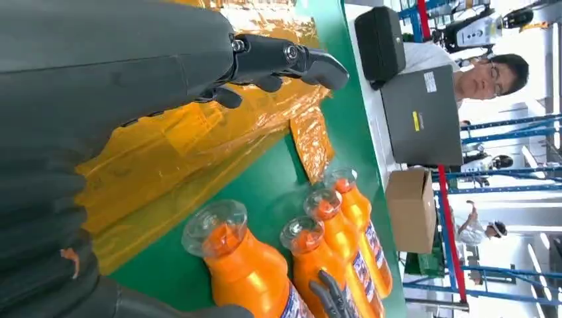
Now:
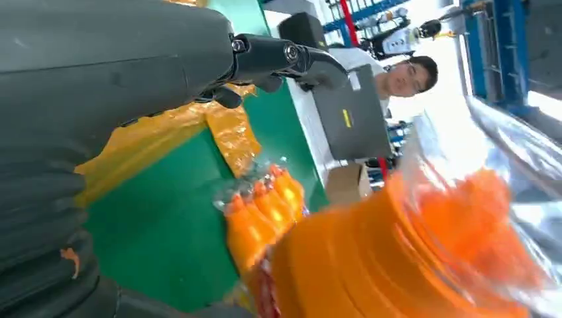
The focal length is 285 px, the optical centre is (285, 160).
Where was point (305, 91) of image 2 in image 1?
[375, 90]
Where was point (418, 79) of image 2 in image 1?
[501, 81]
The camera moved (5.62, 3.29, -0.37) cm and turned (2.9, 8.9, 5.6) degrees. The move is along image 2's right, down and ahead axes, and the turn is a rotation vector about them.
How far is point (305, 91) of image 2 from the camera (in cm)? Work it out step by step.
Match in image 1: (375, 90)
Lens distortion: small
With the camera's turn undone = (375, 90) rotated by (-2.9, -8.9, -5.6) degrees = (321, 101)
Disparity in x = 321 − 305 = 16 px
Pixels from centre = 321 − 285 = 36 px
Depth = (focal length × move right − pixels from centre × move ahead) / disparity = (285 × 5.62 − 36 × (-0.37)) / 16 = (1601.7 − (-13.32)) / 16 = 1615.02 / 16 = 100.9 cm
